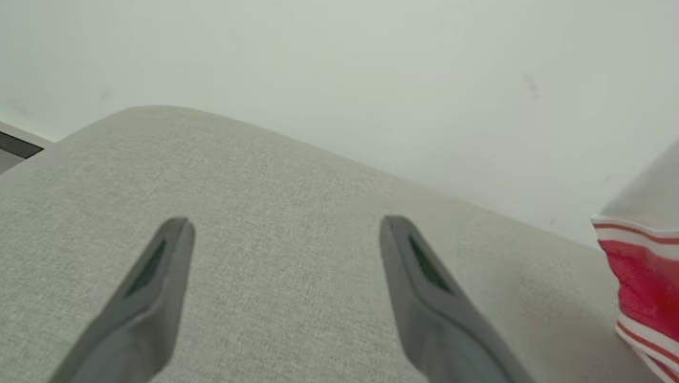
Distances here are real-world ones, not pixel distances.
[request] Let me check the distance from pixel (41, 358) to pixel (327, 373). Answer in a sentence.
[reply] The vector from pixel (41, 358) to pixel (327, 373) has a length of 127 mm.
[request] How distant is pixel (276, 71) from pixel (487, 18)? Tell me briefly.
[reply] The 3D distance between pixel (487, 18) and pixel (276, 71) comes to 290 mm.
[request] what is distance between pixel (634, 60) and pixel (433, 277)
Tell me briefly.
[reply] distance from pixel (634, 60) to pixel (433, 277) is roughly 670 mm
